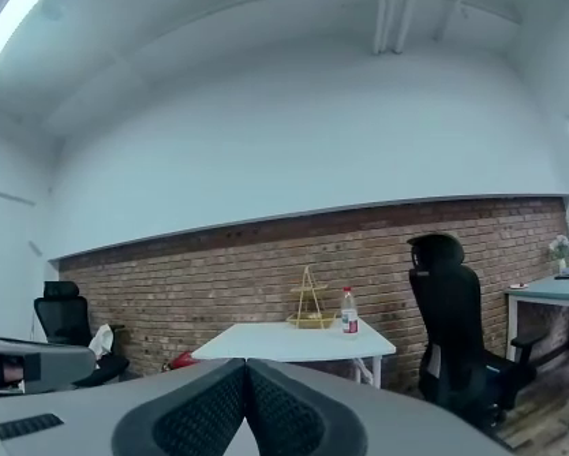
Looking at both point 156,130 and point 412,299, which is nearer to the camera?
point 412,299

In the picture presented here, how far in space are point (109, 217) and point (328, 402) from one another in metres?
2.075

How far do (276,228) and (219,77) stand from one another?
1467 millimetres

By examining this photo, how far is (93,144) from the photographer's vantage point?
1712mm

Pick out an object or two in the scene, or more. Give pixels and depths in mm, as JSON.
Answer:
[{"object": "desk", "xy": [292, 342], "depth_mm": 820}]

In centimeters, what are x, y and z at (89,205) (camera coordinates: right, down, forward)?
(-189.9, -30.0, 151.1)

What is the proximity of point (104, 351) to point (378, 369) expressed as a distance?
1977mm

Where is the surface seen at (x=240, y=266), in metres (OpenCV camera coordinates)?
(-0.294, 0.263, 1.362)

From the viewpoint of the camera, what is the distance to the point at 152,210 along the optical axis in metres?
1.393

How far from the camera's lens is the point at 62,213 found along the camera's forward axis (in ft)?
5.126

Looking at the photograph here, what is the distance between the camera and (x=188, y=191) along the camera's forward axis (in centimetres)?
138.9

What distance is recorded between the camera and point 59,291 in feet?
3.437

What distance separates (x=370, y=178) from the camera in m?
1.291

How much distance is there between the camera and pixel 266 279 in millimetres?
1327

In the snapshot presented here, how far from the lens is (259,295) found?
1302 millimetres

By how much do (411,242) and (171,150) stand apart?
1.760 metres

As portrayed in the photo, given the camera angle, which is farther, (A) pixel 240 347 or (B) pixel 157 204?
(B) pixel 157 204

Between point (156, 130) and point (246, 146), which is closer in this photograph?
point (246, 146)
